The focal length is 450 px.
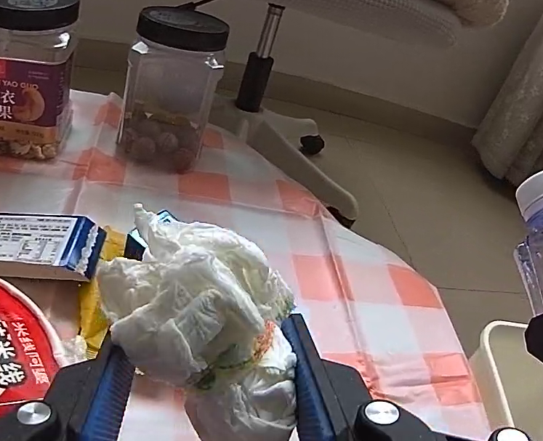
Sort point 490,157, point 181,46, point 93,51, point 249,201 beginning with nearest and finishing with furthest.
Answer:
point 181,46 < point 249,201 < point 93,51 < point 490,157

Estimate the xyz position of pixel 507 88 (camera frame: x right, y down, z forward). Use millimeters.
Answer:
(838, -451, 1367)

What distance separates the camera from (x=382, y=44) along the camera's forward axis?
53.52 inches

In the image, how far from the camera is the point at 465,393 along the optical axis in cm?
36.5

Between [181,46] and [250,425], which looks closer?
[250,425]

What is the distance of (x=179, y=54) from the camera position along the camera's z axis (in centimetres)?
39.9

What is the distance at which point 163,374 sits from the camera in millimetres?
96

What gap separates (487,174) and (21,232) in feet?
5.259

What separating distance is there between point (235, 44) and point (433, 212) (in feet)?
2.497

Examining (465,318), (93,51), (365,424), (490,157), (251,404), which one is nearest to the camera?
(365,424)

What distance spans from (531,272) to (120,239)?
0.306 m

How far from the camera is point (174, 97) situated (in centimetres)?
42.8

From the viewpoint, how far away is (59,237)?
0.316 meters

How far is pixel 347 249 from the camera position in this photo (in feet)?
1.519

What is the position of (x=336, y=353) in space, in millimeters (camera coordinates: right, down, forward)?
(56, 109, 357)

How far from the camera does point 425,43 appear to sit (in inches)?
24.66

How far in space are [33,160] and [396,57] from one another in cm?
128.2

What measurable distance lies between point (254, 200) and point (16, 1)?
318mm

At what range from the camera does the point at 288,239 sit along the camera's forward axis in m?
0.450

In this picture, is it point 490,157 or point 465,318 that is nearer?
point 465,318

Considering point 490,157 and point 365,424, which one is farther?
point 490,157

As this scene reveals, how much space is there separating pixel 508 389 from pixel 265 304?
54.3cm

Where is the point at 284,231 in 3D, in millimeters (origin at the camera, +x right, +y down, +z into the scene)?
(13, 11, 457)
